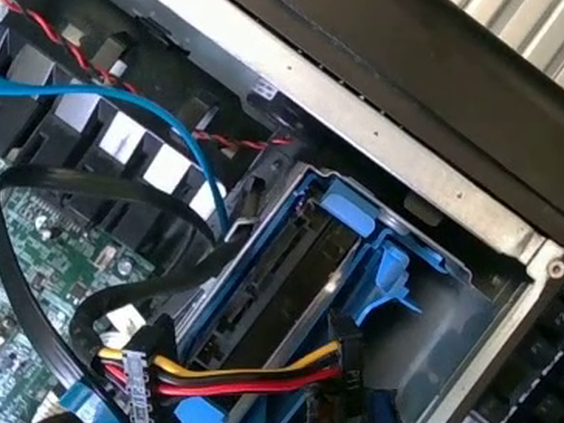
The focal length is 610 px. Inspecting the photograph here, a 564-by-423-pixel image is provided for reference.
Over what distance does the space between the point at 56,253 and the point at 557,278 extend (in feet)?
0.790

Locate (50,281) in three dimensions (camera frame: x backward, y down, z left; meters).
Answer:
(-0.315, 0.035, 0.118)

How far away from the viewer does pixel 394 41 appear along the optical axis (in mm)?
156

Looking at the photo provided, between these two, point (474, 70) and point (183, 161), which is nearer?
point (474, 70)

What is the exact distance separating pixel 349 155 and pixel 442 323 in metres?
0.070

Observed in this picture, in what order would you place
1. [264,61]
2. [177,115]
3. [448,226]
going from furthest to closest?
[177,115] → [448,226] → [264,61]

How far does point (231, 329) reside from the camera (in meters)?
0.183

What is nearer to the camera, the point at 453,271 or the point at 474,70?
the point at 474,70

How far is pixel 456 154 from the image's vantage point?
6.30 inches

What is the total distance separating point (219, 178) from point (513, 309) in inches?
4.45

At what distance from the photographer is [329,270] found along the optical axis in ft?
0.593

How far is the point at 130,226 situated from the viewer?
237 millimetres

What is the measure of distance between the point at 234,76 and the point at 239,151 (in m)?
0.027

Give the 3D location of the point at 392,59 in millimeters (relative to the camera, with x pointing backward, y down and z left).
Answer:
(-156, -40, -29)

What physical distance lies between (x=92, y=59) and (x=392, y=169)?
11.6 centimetres

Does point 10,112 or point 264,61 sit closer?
point 264,61

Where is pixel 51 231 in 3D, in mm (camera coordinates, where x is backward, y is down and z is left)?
(-306, 10, 114)

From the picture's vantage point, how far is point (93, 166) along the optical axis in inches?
9.19

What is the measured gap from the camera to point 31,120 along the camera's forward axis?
0.231 m

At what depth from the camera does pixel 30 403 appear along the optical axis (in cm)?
32.0

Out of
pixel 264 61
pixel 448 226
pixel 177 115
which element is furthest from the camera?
pixel 177 115

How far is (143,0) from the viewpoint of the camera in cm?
20.3
